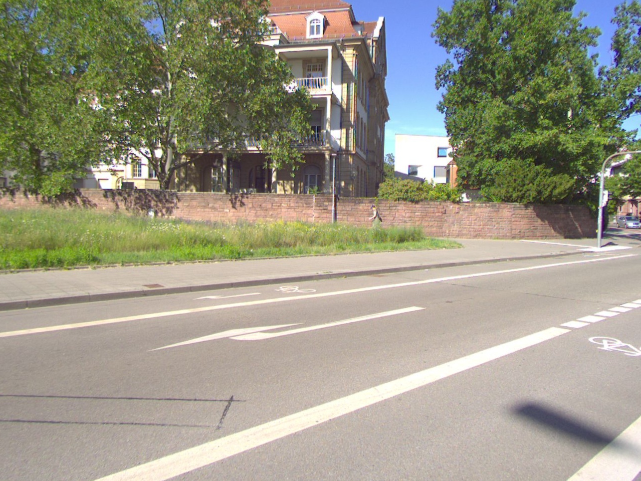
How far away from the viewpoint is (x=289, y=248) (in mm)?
16922

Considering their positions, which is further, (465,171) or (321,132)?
(465,171)

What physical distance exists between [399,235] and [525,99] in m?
17.1

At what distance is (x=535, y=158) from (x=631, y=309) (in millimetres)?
27971

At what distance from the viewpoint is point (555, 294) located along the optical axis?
10.4 metres

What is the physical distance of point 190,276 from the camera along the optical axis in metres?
10.8

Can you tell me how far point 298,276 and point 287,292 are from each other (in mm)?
2022

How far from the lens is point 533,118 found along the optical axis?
3404cm

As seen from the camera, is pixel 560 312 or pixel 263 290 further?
pixel 263 290

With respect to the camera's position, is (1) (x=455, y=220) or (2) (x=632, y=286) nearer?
(2) (x=632, y=286)

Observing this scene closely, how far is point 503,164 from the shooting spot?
112 ft

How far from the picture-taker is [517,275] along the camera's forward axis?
1371 cm

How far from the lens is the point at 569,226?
35.9 meters

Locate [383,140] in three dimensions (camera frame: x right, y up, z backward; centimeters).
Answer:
(832, 1274, -6614)

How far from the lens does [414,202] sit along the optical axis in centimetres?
3052

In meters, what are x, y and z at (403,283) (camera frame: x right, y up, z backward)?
(1.91, -0.94, -11.75)

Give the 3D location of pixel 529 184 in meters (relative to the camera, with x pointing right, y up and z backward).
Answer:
(13.25, 3.46, -32.54)

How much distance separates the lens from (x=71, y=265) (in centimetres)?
1089

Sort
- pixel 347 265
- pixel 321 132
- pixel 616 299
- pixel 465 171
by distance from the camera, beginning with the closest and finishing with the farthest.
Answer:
1. pixel 616 299
2. pixel 347 265
3. pixel 321 132
4. pixel 465 171

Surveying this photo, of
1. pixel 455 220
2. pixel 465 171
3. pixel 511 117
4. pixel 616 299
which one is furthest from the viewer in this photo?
pixel 465 171

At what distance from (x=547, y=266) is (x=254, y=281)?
415 inches

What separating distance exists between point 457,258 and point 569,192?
958 inches

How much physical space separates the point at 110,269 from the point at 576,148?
100 feet
